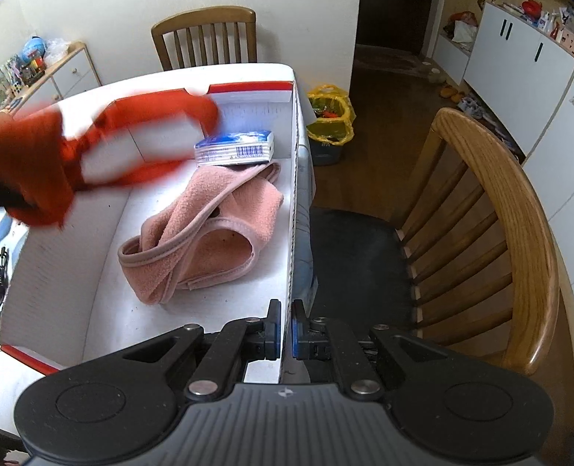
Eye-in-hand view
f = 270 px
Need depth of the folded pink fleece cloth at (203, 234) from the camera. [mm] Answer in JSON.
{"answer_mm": 190}

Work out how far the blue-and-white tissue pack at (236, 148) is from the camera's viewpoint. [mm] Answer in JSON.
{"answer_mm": 239}

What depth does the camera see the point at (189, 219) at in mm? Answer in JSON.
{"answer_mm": 182}

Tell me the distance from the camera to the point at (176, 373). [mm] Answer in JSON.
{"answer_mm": 63}

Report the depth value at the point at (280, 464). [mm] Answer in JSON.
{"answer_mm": 34}

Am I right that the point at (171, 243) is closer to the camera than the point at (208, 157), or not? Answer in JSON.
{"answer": true}

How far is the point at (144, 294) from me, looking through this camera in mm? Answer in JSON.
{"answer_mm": 178}

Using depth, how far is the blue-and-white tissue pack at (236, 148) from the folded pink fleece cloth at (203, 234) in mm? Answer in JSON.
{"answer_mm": 94}

